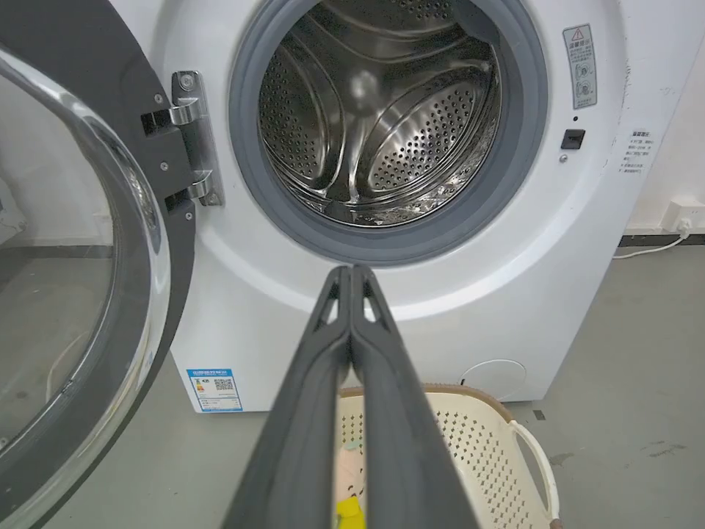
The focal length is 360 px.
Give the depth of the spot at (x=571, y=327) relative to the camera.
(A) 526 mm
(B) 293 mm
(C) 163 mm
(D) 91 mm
A
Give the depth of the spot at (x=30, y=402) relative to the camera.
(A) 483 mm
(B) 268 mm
B
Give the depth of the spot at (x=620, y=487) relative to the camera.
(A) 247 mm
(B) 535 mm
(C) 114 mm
B
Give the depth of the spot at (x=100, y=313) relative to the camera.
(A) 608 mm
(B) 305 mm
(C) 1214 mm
B
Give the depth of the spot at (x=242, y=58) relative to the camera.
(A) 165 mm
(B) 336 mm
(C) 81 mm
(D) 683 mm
B
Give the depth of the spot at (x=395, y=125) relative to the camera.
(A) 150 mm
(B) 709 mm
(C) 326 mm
B
